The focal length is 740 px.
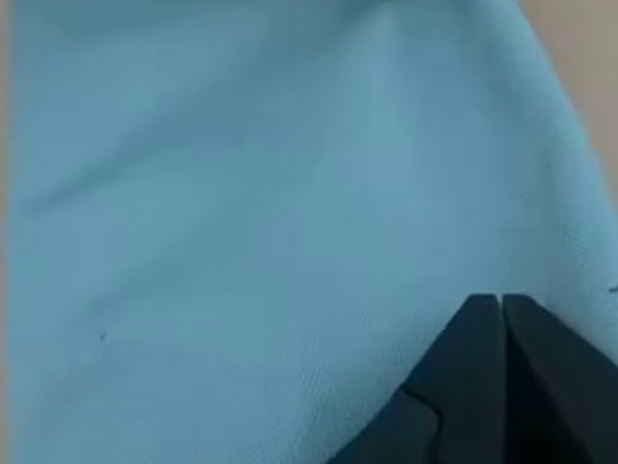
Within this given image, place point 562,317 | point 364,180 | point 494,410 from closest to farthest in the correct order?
point 494,410 < point 562,317 < point 364,180

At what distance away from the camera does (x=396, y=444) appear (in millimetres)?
64

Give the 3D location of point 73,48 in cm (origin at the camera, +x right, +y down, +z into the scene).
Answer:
(-5.2, -4.1, 17.5)

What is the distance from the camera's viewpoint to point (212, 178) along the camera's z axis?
5.79 inches

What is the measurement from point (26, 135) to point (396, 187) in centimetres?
8.3

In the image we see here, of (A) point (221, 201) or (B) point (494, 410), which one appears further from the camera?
(A) point (221, 201)

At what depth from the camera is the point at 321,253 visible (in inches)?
5.21

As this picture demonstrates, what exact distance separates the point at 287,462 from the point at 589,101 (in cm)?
8.4

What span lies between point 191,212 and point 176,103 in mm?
27

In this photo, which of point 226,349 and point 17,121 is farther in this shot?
point 17,121

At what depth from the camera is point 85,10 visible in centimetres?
18.0

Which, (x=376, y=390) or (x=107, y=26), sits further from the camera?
(x=107, y=26)

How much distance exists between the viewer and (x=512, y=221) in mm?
124

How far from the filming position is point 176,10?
0.17 m

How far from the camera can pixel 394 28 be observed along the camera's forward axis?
151 mm

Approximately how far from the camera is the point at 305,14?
0.524 ft

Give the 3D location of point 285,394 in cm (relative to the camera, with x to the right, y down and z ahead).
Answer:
(-0.3, 2.6, 12.2)

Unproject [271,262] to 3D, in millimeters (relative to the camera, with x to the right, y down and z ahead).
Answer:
(-6, 5, 135)

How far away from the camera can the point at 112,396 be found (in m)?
0.13

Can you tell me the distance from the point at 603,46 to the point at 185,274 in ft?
0.30

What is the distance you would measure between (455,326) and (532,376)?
15 mm

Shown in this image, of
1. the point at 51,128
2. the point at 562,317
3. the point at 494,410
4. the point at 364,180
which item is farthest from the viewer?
the point at 51,128

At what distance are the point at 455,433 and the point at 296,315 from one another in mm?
65
